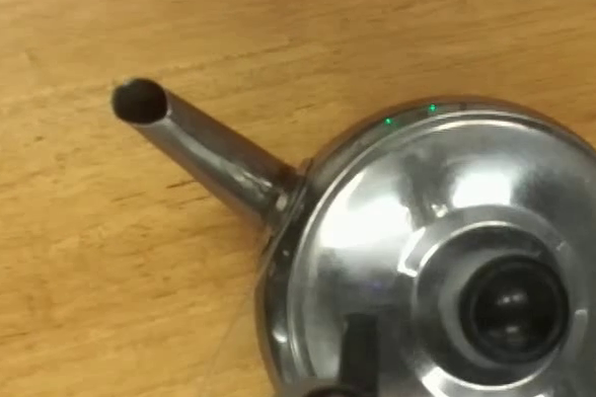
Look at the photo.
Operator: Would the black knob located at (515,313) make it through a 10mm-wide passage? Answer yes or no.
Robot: no
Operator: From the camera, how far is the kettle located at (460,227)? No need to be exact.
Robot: 18cm
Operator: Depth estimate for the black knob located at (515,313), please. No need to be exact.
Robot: 17cm
